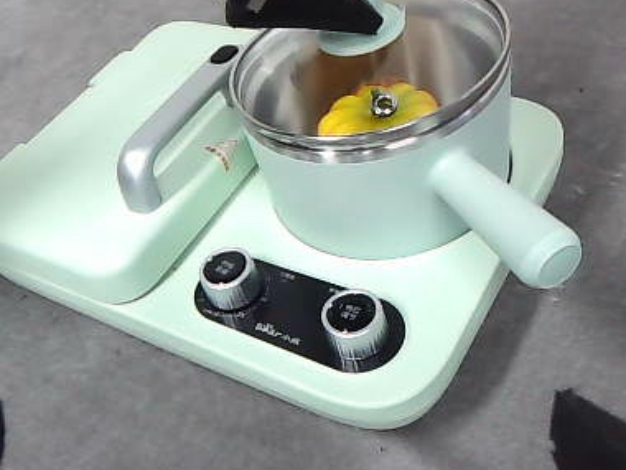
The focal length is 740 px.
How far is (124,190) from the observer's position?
1.496 feet

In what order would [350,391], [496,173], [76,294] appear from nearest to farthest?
[350,391] → [496,173] → [76,294]

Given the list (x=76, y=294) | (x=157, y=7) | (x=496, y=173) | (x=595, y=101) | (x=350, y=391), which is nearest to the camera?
(x=350, y=391)

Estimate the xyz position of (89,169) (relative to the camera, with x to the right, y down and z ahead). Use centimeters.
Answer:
(-15.3, -4.5, 50.4)

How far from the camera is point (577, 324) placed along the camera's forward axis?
44.7 cm

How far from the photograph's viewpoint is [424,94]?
0.447 meters

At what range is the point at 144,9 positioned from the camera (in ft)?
2.784

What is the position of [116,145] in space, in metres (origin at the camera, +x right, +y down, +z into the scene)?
(-0.138, -0.063, 0.516)

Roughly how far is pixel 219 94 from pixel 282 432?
0.225 m

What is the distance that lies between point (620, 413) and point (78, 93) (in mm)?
582

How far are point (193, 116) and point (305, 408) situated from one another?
20.0cm

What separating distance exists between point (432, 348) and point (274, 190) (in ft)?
0.446

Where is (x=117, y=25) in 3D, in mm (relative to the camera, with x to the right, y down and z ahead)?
(-221, -237, 833)

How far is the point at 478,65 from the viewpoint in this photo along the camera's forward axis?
42.7 centimetres

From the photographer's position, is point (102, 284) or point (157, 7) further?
point (157, 7)

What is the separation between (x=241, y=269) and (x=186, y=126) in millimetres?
113

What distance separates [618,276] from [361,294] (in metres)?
0.173

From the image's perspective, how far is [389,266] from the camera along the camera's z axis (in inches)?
17.05

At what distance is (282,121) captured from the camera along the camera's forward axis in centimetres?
44.9

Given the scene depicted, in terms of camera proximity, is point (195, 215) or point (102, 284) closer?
point (102, 284)

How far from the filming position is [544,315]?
456 mm

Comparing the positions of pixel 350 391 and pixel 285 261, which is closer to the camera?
pixel 350 391

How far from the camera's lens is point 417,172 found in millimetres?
390
